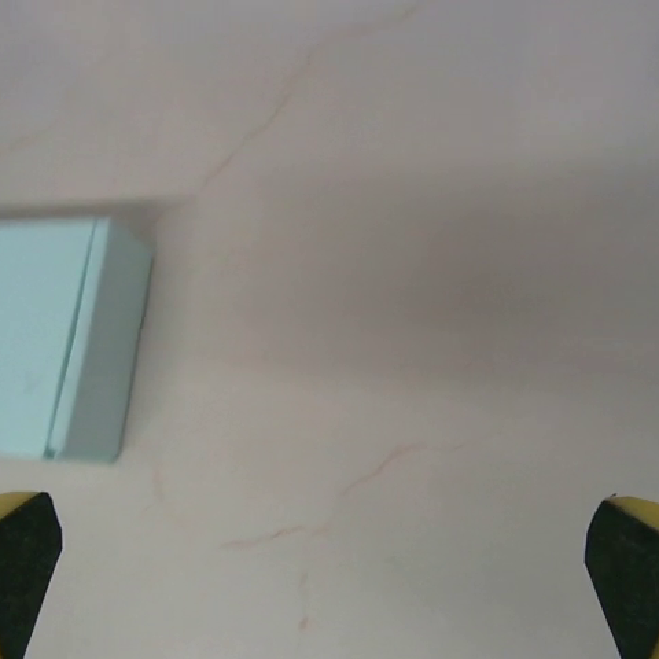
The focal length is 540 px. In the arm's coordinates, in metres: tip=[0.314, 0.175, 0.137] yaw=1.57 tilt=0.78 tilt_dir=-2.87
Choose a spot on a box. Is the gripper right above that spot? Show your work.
Box: at (0, 337)
Where the gripper would land: (400, 501)
Error right in the image ≈ -0.166 m
Error up in the image ≈ 0.066 m
Image right, in the arm's axes = (cos(yaw), sin(yaw)) = (cos(1.57), sin(1.57)) = (0.001, 1.000)
Image up, in the arm's axes = (-sin(yaw), cos(yaw)) = (-1.000, 0.001)
Move = error right × image right + error up × image up = -0.166 × (0.001, 1.000) + 0.066 × (-1.000, 0.001) = (-0.066, -0.166) m
Target = tip + move = (0.314, 0.175) + (-0.066, -0.166) = (0.248, 0.009) m
Length of the move = √((-0.066)² + (-0.166)²) = 0.179 m
Lined up (within 0.02 m)? 0.179 ≥ 0.02, so no
